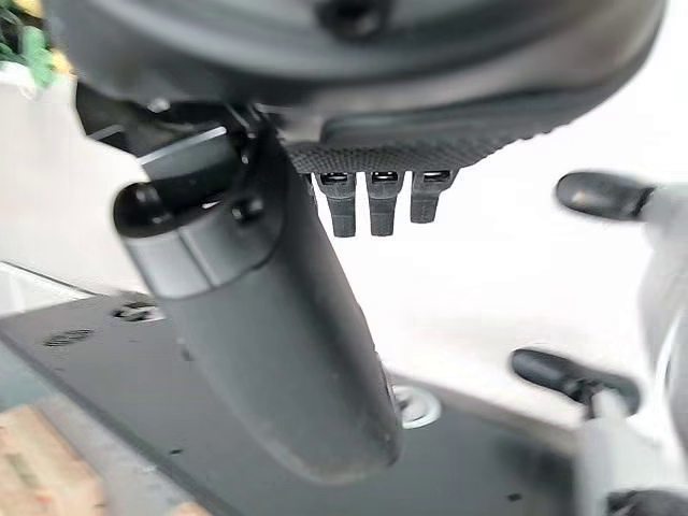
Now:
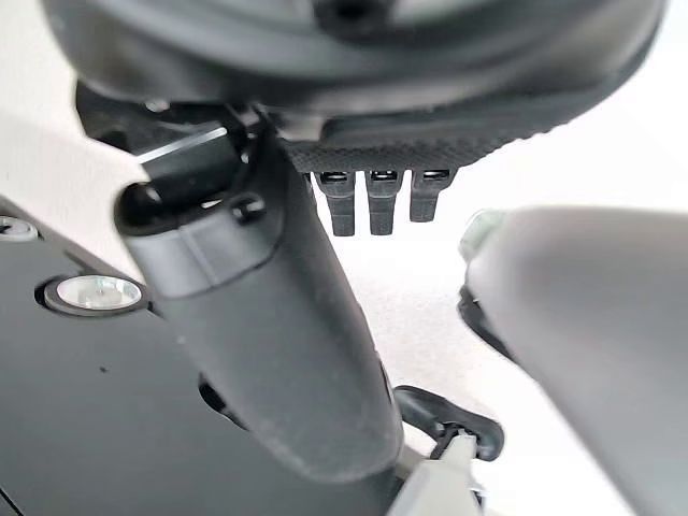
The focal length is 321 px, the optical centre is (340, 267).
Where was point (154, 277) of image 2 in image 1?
on the gripper
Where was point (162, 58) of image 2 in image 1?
on the gripper
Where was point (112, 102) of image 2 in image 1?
on the gripper
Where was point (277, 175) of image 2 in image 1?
on the gripper
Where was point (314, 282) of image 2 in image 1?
on the gripper
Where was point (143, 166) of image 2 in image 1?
on the gripper
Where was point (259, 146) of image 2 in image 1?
on the gripper
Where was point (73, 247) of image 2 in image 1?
hidden
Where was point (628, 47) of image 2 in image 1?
on the gripper
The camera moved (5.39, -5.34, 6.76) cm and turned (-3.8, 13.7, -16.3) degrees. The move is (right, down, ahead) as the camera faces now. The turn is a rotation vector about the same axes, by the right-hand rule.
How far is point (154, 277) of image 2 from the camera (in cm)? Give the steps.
Match in image 1: it moves with the camera, so can't triangulate
Depth ~ 5.2 cm
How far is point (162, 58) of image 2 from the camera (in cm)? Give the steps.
Match in image 1: it moves with the camera, so can't triangulate
Depth ~ 4.2 cm
